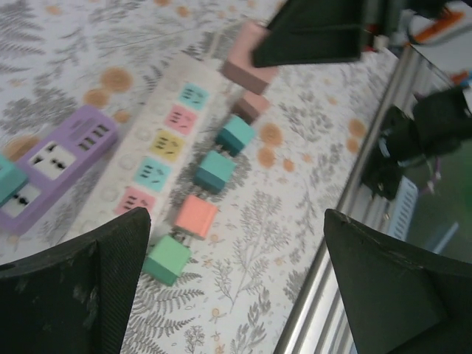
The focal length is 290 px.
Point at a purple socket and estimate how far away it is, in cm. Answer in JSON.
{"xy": [61, 158], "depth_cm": 31.4}
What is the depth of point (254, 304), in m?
0.366
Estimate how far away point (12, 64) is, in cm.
35.5
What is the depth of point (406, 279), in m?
0.077
